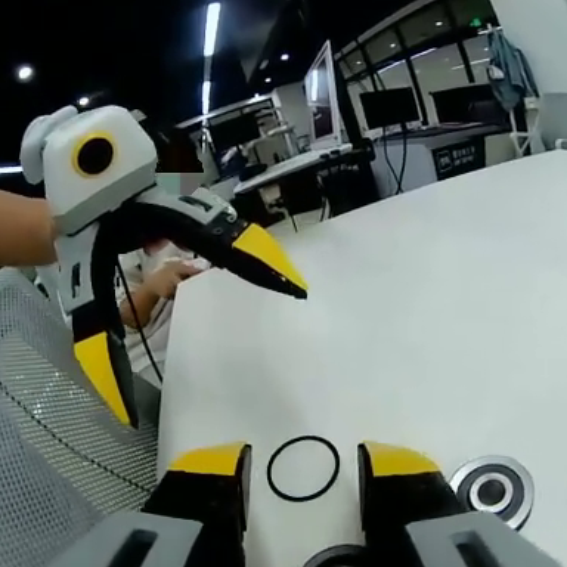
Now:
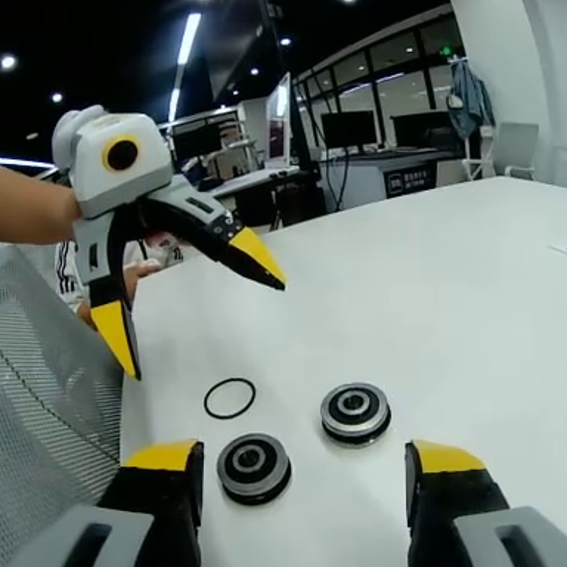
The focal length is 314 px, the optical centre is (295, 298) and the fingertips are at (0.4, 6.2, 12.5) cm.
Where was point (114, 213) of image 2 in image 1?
[99, 224]
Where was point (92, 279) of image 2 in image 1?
[74, 307]
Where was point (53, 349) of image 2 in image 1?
[73, 383]
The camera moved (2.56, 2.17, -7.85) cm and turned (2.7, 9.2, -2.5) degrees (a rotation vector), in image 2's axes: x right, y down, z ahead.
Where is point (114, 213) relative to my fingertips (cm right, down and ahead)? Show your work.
Same point in image 1: (99, 224)
Lens distortion: too large to triangulate
Depth by eye ≈ 19.8 cm
Right of the camera ≈ -13.4 cm
Down from the camera ≈ -6.3 cm
From the fingertips = (right, down, depth) - fingertips = (-13.4, -6.3, 19.8) - (0.4, 6.2, 12.5) = (-13.8, -12.5, 7.3) cm
Would closing now pinch that exact spot? no
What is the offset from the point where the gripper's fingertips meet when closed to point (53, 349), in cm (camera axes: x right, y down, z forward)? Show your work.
Same point in image 1: (73, 383)
Lens distortion: large, but it mostly cancels out here
With the camera's turn undone = (73, 383) rotated by (-2.7, -9.2, 2.5) degrees = (-22, 400)
Shift in x = -22 - 53 = -75 px
Pixels from centre = -22 - 295 = -317 px
Depth = (focal length × move right - pixels from centre × move ahead) / shift = (314 × 2.56 - (-317) × (-7.85)) / (-75) = (803.84 - 2488.45) / (-75) = -1684.61 / (-75) = 22.5 cm
Right of the camera ≈ -22.5 cm
Down from the camera ≈ 4.7 cm
From the fingertips = (right, down, depth) - fingertips = (-22.5, 4.7, 22.5) - (0.4, 6.2, 12.5) = (-22.9, -1.5, 10.0) cm
Would closing now pinch that exact spot? no
